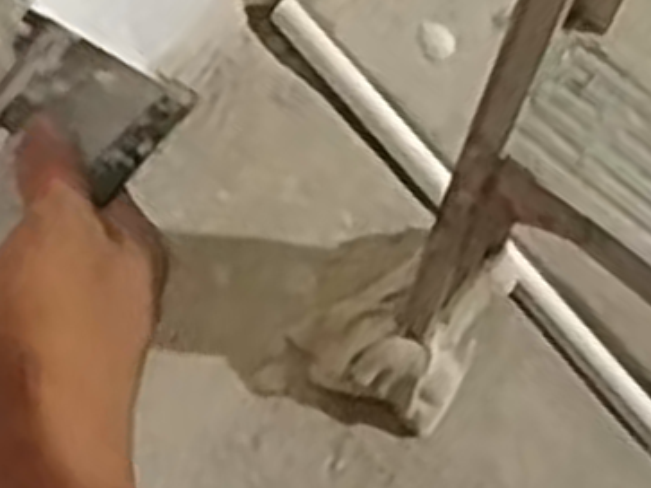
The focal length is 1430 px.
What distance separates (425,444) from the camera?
843 mm

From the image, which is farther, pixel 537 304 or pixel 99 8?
pixel 537 304

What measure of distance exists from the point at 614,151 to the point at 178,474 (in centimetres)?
34.7

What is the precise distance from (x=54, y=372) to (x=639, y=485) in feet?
1.693

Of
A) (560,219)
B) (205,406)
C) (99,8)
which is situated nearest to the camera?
(560,219)

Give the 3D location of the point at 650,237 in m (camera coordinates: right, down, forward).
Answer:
(0.141, -0.003, 0.615)

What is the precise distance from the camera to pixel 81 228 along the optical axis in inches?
16.89

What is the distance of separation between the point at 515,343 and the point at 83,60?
0.422m

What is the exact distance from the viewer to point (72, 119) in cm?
48.6

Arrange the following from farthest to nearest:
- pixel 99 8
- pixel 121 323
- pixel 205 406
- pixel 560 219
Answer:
pixel 205 406 > pixel 99 8 > pixel 560 219 > pixel 121 323

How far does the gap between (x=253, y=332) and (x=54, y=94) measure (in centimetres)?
37.8

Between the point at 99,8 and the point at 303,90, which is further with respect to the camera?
the point at 303,90

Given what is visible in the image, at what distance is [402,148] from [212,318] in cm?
16.3

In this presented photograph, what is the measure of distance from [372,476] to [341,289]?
0.115 meters

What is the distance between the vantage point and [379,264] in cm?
87.7

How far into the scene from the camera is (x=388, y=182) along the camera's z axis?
0.896 m

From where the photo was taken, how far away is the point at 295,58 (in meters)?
0.915

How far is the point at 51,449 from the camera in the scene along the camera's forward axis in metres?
0.398

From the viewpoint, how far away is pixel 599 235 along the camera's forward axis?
62.2cm

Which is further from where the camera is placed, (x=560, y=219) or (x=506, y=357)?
(x=506, y=357)

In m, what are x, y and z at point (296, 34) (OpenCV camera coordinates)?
(-0.018, -0.133, 0.918)

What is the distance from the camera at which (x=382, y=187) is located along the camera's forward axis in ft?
2.935

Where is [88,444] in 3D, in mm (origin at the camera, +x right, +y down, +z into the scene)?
(-66, 56, 398)
